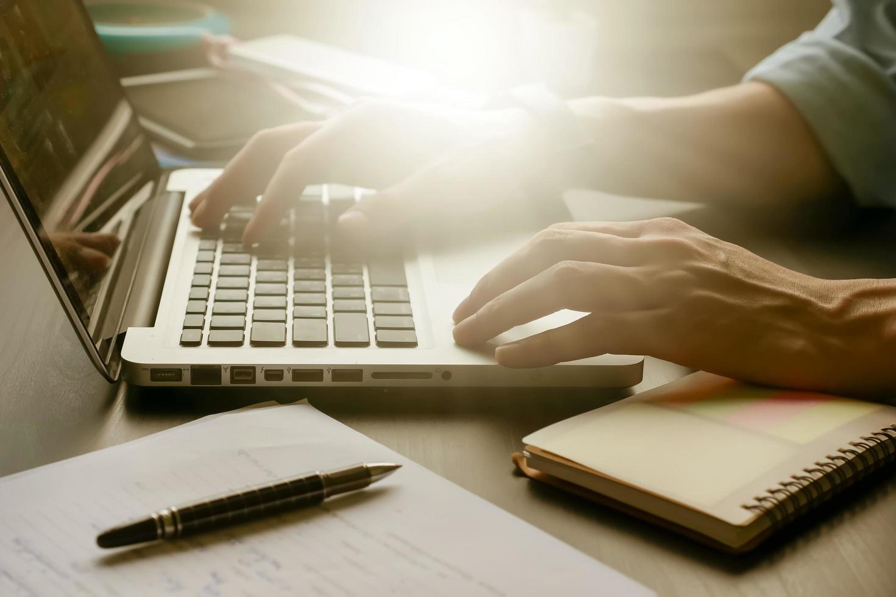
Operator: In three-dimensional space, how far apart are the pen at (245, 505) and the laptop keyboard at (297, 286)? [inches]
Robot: approx 6 inches
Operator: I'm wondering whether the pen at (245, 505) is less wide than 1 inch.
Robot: Yes
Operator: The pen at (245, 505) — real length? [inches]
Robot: I'd guess 5 inches.
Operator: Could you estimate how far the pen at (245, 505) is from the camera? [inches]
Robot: Around 18 inches.
